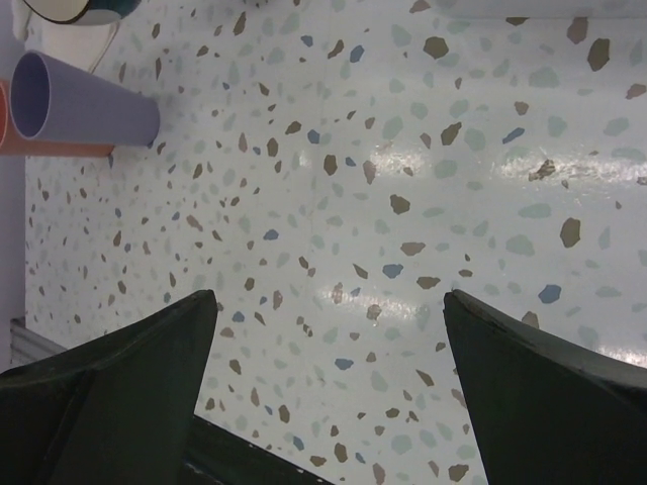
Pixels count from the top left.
(1) How far is point (408, 221) from where the picture was taken? I need it in m. Digits only.
Solution: 0.333
(2) In terms of depth, which comes first from the camera: point (377, 354) or point (195, 249)?
Solution: point (377, 354)
(3) Tell which is farther away: point (504, 175) or point (236, 77).
Solution: point (236, 77)
(4) Please tell me the depth of point (611, 315) as seen from the camera. I need it in m. Digits only.
Solution: 0.264
(5) I'd like the distance from the camera to point (329, 247). I need it in m. Digits only.
Solution: 0.374
(6) Taking depth into account, what's the distance between point (408, 221) and point (611, 315)? I need it in m. Digits only.
Solution: 0.156
